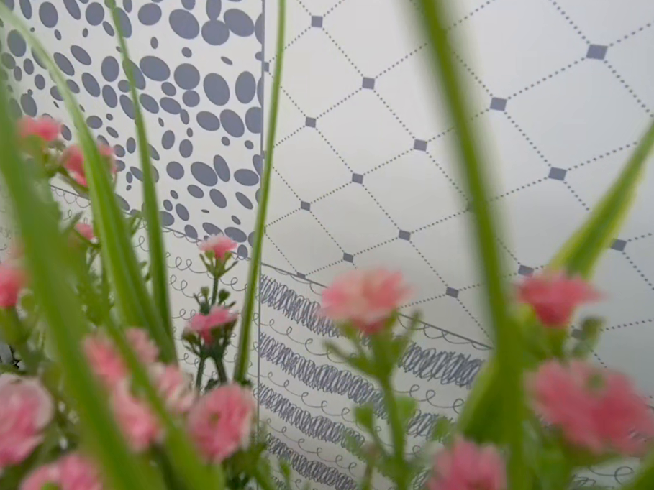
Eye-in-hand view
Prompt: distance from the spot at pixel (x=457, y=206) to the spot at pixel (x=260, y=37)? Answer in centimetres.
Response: 15.1

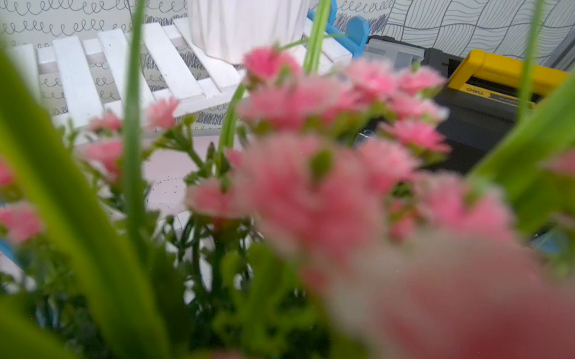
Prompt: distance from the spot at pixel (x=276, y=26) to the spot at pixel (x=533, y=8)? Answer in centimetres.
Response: 59.3

